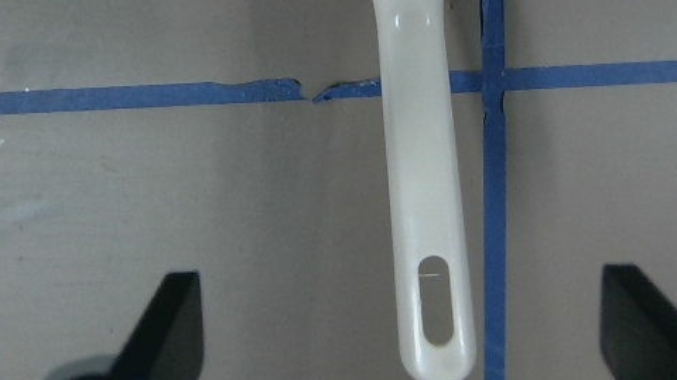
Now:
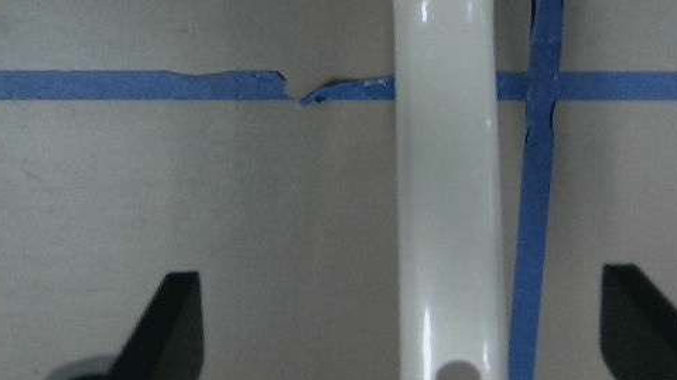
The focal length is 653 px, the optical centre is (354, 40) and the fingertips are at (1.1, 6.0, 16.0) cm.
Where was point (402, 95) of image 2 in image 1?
[385, 91]
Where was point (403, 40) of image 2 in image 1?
[385, 44]
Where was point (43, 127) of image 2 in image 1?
[117, 130]
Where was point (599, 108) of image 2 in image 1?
[537, 95]
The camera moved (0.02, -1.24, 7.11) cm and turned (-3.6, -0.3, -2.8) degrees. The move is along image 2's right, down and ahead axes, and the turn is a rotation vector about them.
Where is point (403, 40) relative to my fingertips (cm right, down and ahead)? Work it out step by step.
Same point in image 1: (385, 44)
Lens distortion: small
Corrected for the turn = (385, 44) rotated by (3.6, 0.3, 2.8) degrees = (389, 5)
Parallax in y = 5 − 40 = -35 px
Pixels from centre = 5 − 40 = -35 px
Depth = (focal length × move down − pixels from centre × move ahead) / parallax = (653 × (-1.24) − (-35) × 7.11) / (-35) = (-809.72 − (-248.85)) / (-35) = -560.87 / (-35) = 16.0 cm
Right of the camera = (x − centre x) × depth / focal length = (403 − 354) × 16.0 / 653 = 1.2 cm
Down from the camera = (y − centre y) × depth / focal length = (40 − 40) × 16.0 / 653 = 0.0 cm
Offset = (right, down, depth) − fingertips = (1.2, 0.0, 16.0) − (1.1, 6.0, 16.0) = (0.1, -6.0, 0.0) cm
Between the fingers? no
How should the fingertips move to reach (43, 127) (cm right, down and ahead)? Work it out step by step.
Same point in image 1: (117, 130)
Lens distortion: small
Corrected for the turn = (117, 130) rotated by (3.6, 0.3, 2.8) degrees = (119, 77)
Parallax in x = 119 − 43 = 76 px
Pixels from centre = 119 − 354 = -235 px
Depth = (focal length × move right − pixels from centre × move ahead) / parallax = (653 × 0.02 − (-235) × 7.11) / 76 = (13.06 − (-1670.85)) / 76 = 1683.91 / 76 = 22.2 cm
Right of the camera = (x − centre x) × depth / focal length = (43 − 354) × 22.2 / 653 = -10.6 cm
Down from the camera = (y − centre y) × depth / focal length = (127 − 40) × 22.2 / 653 = 3.0 cm
Offset = (right, down, depth) − fingertips = (-10.6, 3.0, 22.2) − (1.1, 6.0, 16.0) = (-11.7, -3.0, 6.2) cm
Between the fingers? no
